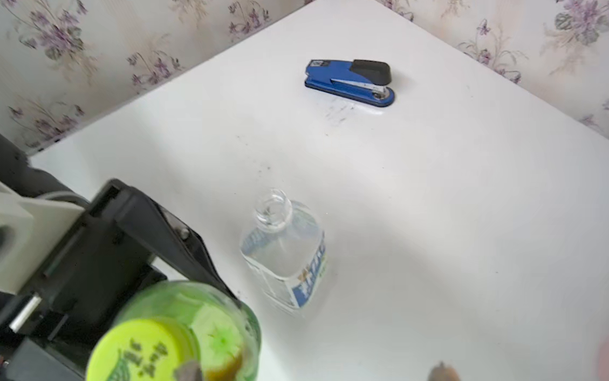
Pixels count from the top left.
pixel (98, 362) z distance from camera: 4.6 inches
lens-to-pixel (309, 254) distance: 12.5 inches
measured distance pixel (600, 179) to pixel (118, 336): 22.9 inches
depth margin pixel (442, 15) over pixel (600, 179): 7.1 inches
nearest to cam (pixel (118, 336)|pixel (75, 342)): Pixel (118, 336)
pixel (375, 277) distance to camera: 17.4 inches
range pixel (98, 362) to pixel (375, 277): 14.3 inches
